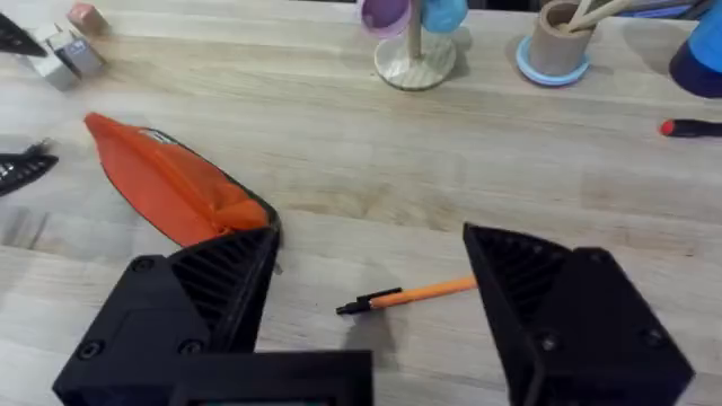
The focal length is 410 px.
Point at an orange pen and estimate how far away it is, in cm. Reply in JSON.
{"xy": [408, 296], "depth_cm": 38.3}
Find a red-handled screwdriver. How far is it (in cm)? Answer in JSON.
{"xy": [689, 128], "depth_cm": 42.2}
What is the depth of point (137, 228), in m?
0.453
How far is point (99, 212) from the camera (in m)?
0.467
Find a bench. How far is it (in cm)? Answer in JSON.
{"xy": [337, 158], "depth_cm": 46.4}
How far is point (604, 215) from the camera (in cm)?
40.5
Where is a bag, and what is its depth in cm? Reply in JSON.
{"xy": [175, 184], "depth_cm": 36.8}
